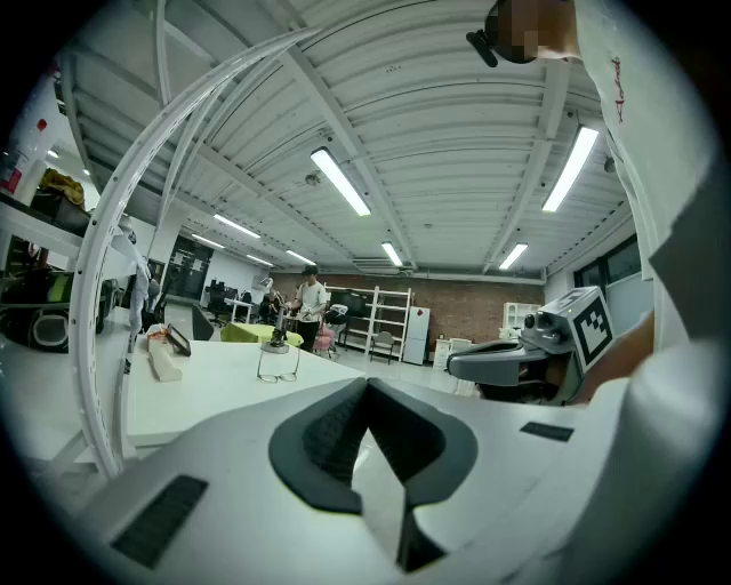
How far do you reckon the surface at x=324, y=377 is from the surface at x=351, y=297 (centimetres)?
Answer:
442.4 centimetres
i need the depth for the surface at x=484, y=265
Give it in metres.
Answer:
4.028 metres
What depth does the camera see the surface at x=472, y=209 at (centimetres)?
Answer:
235.4 centimetres
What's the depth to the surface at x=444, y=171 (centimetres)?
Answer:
180.7 centimetres
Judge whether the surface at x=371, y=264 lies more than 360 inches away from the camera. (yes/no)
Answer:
no
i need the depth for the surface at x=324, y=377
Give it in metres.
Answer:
0.612 metres
